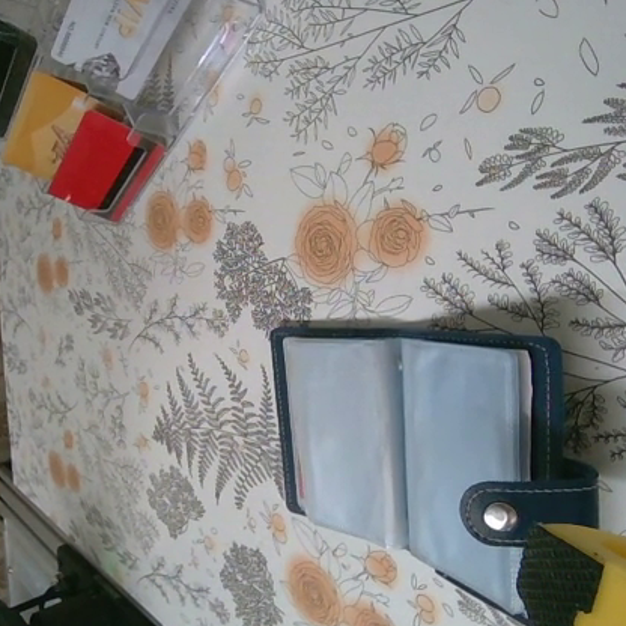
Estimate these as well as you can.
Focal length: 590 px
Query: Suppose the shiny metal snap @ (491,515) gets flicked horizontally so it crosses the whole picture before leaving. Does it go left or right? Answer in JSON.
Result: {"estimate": "left"}
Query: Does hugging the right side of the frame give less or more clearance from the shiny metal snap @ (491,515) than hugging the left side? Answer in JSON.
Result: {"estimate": "less"}
